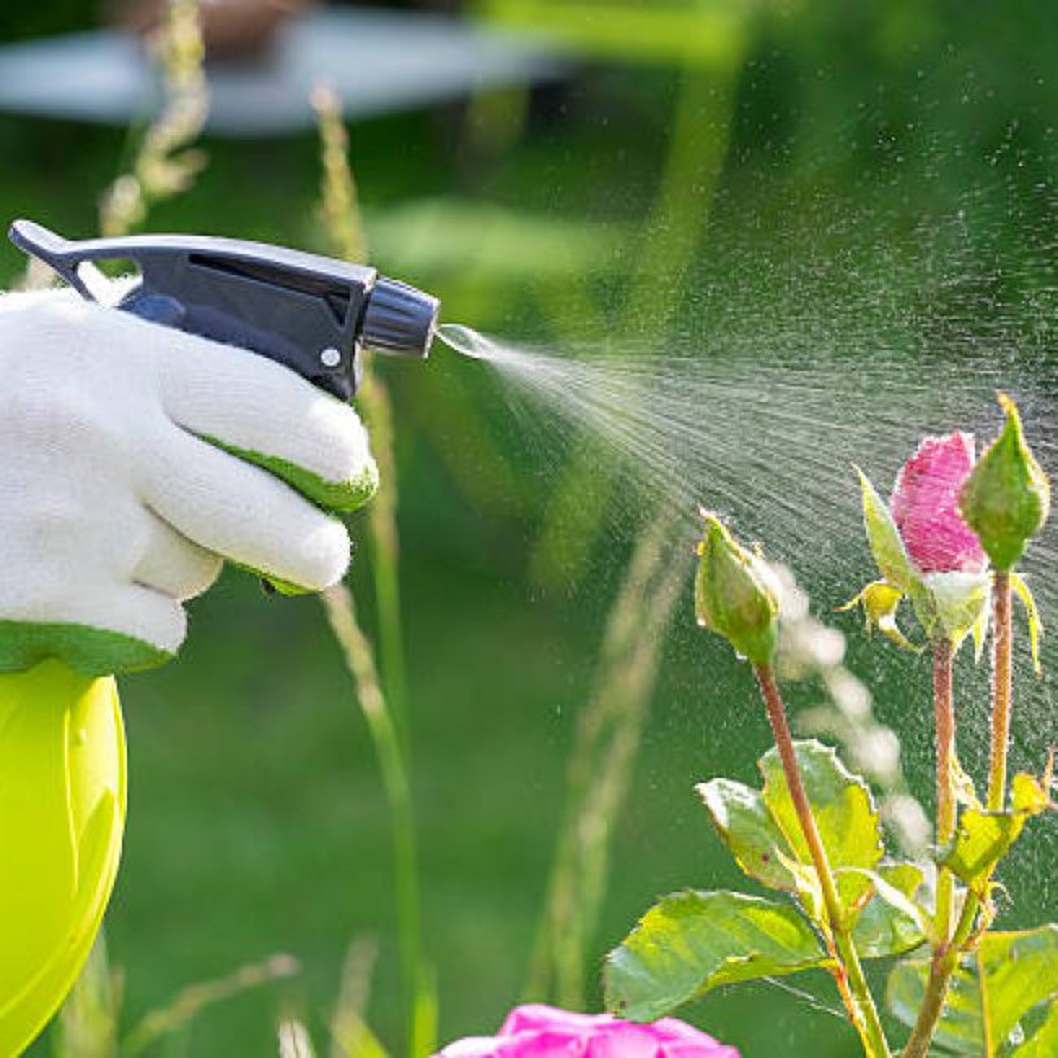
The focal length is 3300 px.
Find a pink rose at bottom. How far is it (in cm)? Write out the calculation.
Position in the image: (588, 1037)
Edge pixels: (451, 1044), (738, 1053)
Span in pixels = √((738 − 451)² + (1053 − 1044)²) = 287 px
Real span ≈ 7.5 cm
Depth = focal length × real span / span in pixels = 3300 × 7.5 / 287 = 86.2 cm
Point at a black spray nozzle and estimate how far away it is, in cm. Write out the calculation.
Position in the image: (254, 298)
Edge pixels: (10, 236), (430, 341)
Span in pixels = √((430 − 10)² + (341 − 236)²) = 433 px
Real span ≈ 12.3 cm
Depth = focal length × real span / span in pixels = 3300 × 12.3 / 433 = 93.7 cm
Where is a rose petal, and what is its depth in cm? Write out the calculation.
Position in the image: (936, 507)
Edge pixels: (933, 438), (939, 572)
Span in pixels = √((939 − 933)² + (572 − 438)²) = 134 px
Real span ≈ 3.4 cm
Depth = focal length × real span / span in pixels = 3300 × 3.4 / 134 = 83.7 cm
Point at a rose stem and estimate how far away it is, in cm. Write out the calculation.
Position in the image: (826, 876)
Edge pixels: (760, 664), (878, 1055)
Span in pixels = √((878 − 760)² + (1055 − 664)²) = 408 px
Real span ≈ 10.4 cm
Depth = focal length × real span / span in pixels = 3300 × 10.4 / 408 = 84.1 cm
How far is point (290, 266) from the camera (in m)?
0.93
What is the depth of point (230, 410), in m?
0.91
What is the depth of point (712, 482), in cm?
106.4
